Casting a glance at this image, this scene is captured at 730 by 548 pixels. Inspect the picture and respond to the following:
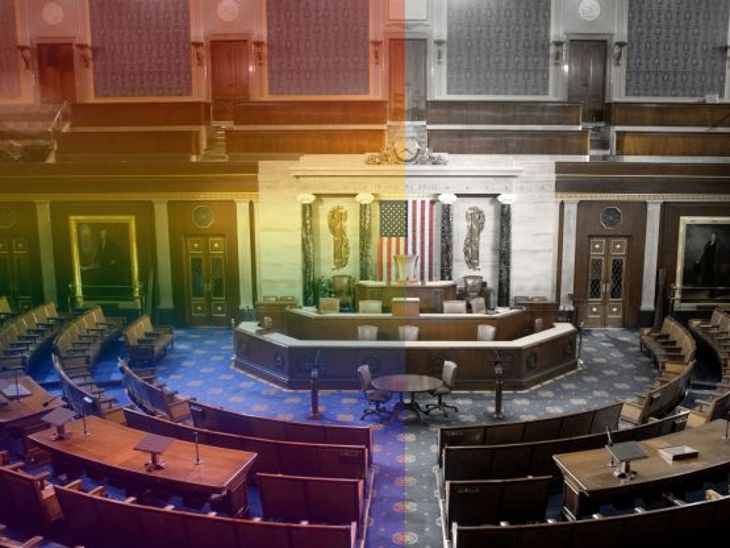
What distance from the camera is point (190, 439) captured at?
24.4ft

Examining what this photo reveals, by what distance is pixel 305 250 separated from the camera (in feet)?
49.9

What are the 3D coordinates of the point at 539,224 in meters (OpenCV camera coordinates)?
(4.06, -1.14, 14.97)

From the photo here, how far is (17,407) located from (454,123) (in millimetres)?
11365

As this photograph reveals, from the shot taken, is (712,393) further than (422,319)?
No

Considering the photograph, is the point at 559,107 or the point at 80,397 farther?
the point at 559,107

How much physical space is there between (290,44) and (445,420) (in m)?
11.4

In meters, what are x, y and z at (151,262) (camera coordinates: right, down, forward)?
(-5.07, -0.27, 15.98)

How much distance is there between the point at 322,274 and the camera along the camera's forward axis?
15818 millimetres

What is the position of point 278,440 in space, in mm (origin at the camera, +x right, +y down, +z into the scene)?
(-943, 1820, 7232)

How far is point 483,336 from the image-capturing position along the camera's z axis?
39.3 ft

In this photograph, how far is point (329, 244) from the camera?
51.6 ft

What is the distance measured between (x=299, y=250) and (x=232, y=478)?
9.57 meters

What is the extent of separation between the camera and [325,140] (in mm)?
15500

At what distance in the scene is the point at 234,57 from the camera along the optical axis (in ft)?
55.8

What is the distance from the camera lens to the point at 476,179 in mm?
14816

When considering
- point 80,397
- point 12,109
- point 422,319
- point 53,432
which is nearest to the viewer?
point 53,432

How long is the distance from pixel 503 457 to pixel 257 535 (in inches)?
108

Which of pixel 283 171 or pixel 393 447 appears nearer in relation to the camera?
pixel 393 447

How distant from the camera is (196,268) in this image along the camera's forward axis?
1598 cm

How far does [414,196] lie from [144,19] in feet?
28.3

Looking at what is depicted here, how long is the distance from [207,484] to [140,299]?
10456 mm

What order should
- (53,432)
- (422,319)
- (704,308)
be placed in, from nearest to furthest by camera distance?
(53,432), (422,319), (704,308)
